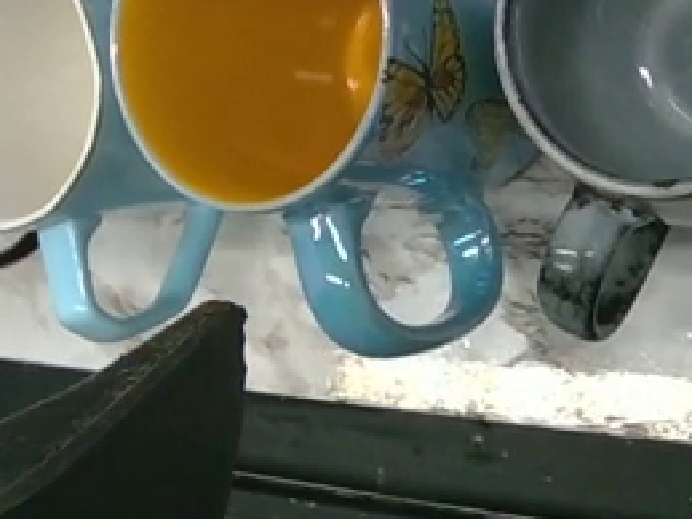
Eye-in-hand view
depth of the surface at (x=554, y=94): 26.4 cm
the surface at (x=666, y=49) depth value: 30.4 cm
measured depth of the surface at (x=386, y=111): 23.9 cm
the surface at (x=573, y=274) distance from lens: 25.4 cm
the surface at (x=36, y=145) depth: 33.2 cm
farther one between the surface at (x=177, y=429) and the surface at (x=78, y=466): the surface at (x=177, y=429)
